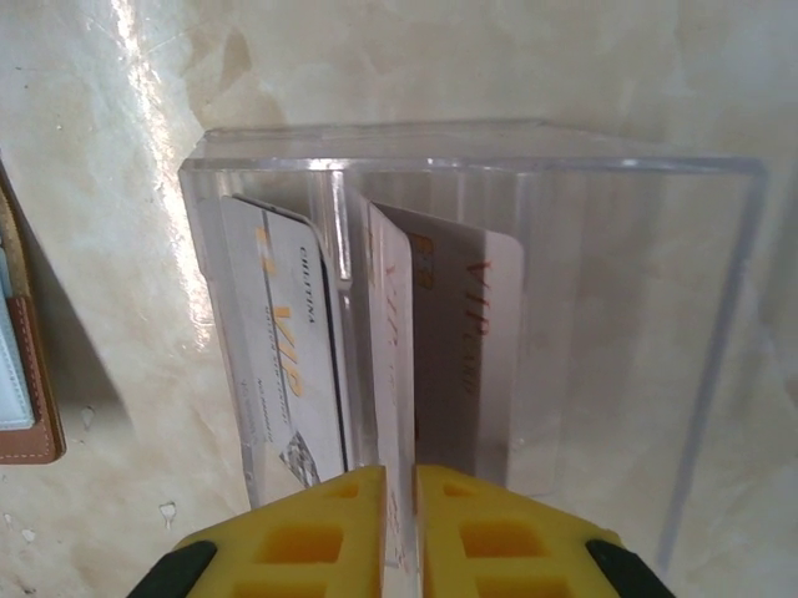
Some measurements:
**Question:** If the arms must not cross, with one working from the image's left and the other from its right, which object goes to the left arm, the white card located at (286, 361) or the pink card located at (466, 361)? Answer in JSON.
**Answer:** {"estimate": "the white card"}

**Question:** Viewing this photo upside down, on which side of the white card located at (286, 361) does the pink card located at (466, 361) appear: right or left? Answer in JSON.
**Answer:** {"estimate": "left"}

